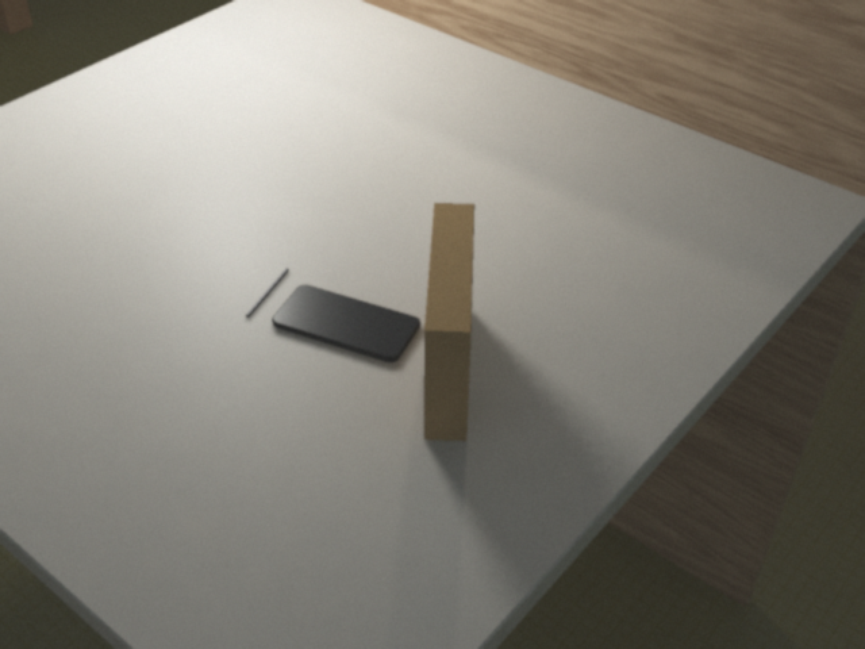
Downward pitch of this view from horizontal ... 42 degrees
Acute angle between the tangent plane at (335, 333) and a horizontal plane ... 2 degrees
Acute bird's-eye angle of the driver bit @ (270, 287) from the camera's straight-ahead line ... 23 degrees
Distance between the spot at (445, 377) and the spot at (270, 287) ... 0.292 meters
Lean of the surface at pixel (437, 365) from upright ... 0 degrees
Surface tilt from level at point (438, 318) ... 0 degrees
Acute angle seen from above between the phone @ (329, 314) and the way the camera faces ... 67 degrees
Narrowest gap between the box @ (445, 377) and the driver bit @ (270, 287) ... 0.168 meters
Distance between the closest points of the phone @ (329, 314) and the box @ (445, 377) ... 0.011 meters
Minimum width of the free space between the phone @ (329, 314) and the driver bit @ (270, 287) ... 0.025 meters
